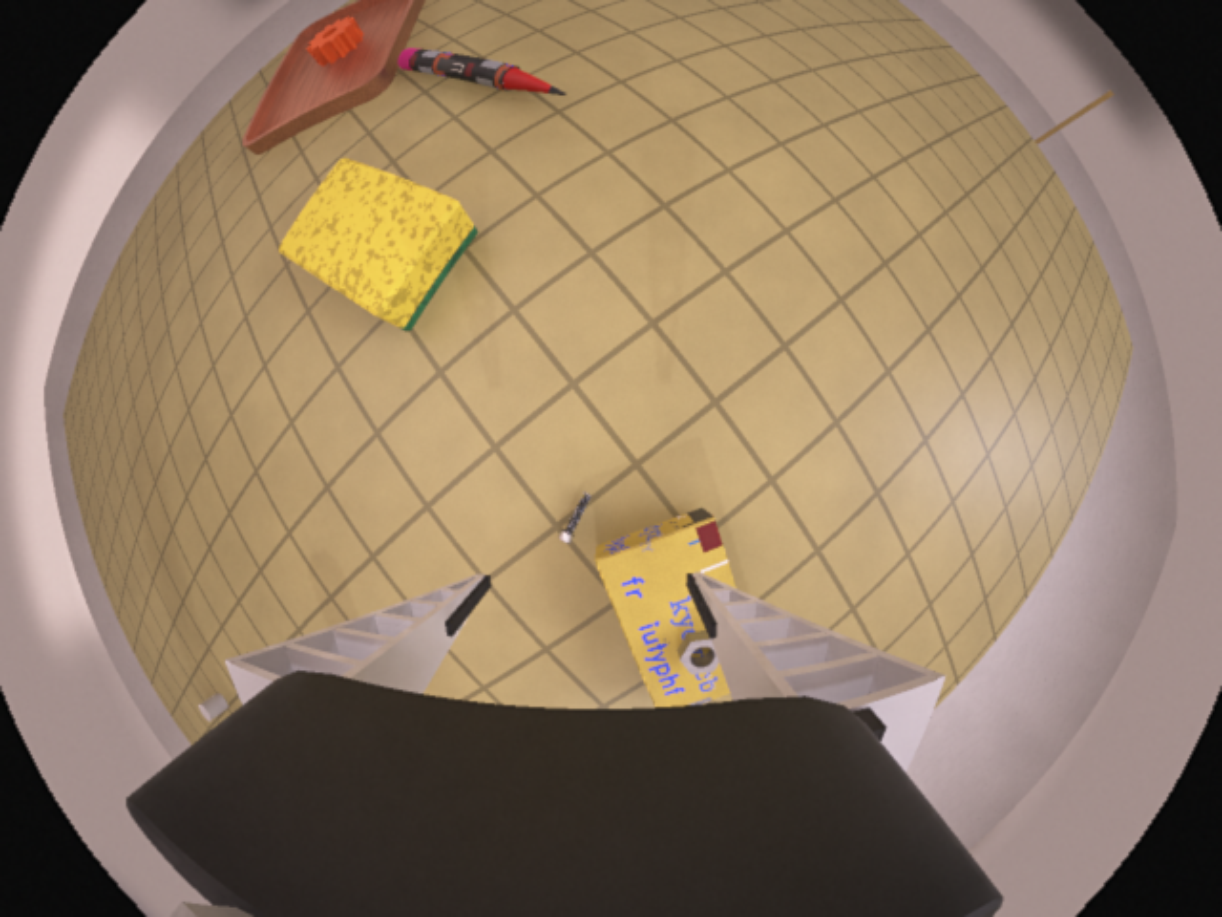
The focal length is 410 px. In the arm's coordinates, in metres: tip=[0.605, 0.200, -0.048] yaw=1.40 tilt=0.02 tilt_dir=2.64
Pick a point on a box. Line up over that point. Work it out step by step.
Box: at (665, 600)
Spot straight below the gripper: (593, 543)
Offset right in the image ≈ 0.029 m
Offset up in the image ≈ -0.018 m
Image right, in the arm's axes = (cos(yaw), sin(yaw)) = (cos(1.40), sin(1.40)) = (0.170, 0.985)
Image up, in the arm's axes = (-sin(yaw), cos(yaw)) = (-0.985, 0.170)
Move = offset right * image right + offset up * image up = 0.029 * (0.170, 0.985) + (-0.018) * (-0.985, 0.170) = (0.023, 0.026) m
Goal = tip + move = (0.605, 0.200) + (0.023, 0.026) = (0.628, 0.226) m
Distance to move = sqrt(0.023^2 + 0.026^2) = 0.035 m
Lined up before the move (within 0.02 m)? 0.035 >= 0.02, so no
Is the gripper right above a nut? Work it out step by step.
Nut: at (697, 661)
Spot straight below the gripper: (593, 543)
Offset right in the image ≈ 0.043 m
Offset up in the image ≈ -0.046 m
Image right, in the arm's axes = (cos(yaw), sin(yaw)) = (cos(1.40), sin(1.40)) = (0.170, 0.985)
Image up, in the arm's axes = (-sin(yaw), cos(yaw)) = (-0.985, 0.170)
Move = offset right * image right + offset up * image up = 0.043 * (0.170, 0.985) + (-0.046) * (-0.985, 0.170) = (0.053, 0.035) m
Goal = tip + move = (0.605, 0.200) + (0.053, 0.035) = (0.658, 0.235) m
Distance to move = sqrt(0.053^2 + 0.035^2) = 0.064 m
Lined up (within 0.02 m)? 0.064 >= 0.02, so no
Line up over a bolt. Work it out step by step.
Bolt: at (575, 518)
Spot straight below the gripper: (593, 543)
Offset right in the image ≈ -0.007 m
Offset up in the image ≈ 0.013 m
Image right, in the arm's axes = (cos(yaw), sin(yaw)) = (cos(1.40), sin(1.40)) = (0.170, 0.985)
Image up, in the arm's axes = (-sin(yaw), cos(yaw)) = (-0.985, 0.170)
Move = offset right * image right + offset up * image up = -0.007 * (0.170, 0.985) + 0.013 * (-0.985, 0.170) = (-0.014, -0.005) m
Goal = tip + move = (0.605, 0.200) + (-0.014, -0.005) = (0.591, 0.195) m
Distance to move = sqrt((-0.014)^2 + (-0.005)^2) = 0.015 m
Lined up before the move (within 0.02 m)? 0.015 < 0.02, so yes
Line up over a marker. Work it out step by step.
Marker: at (474, 71)
Spot straight below the gripper: (593, 543)
Offset right in the image ≈ -0.065 m
Offset up in the image ≈ 0.263 m
Image right, in the arm's axes = (cos(yaw), sin(yaw)) = (cos(1.40), sin(1.40)) = (0.170, 0.985)
Image up, in the arm's axes = (-sin(yaw), cos(yaw)) = (-0.985, 0.170)
Move = offset right * image right + offset up * image up = -0.065 * (0.170, 0.985) + 0.263 * (-0.985, 0.170) = (-0.270, -0.019) m
Goal = tip + move = (0.605, 0.200) + (-0.270, -0.019) = (0.335, 0.181) m
Distance to move = sqrt((-0.270)^2 + (-0.019)^2) = 0.271 m
Lined up before the move (within 0.02 m)? 0.271 >= 0.02, so no
